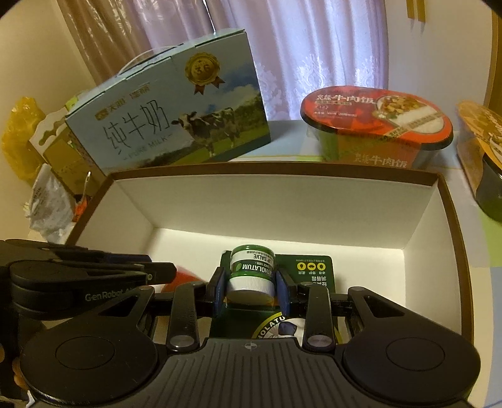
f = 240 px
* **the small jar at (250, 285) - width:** 2.4 centimeters
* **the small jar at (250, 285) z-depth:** 11.6 centimeters
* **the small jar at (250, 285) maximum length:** 3.4 centimeters
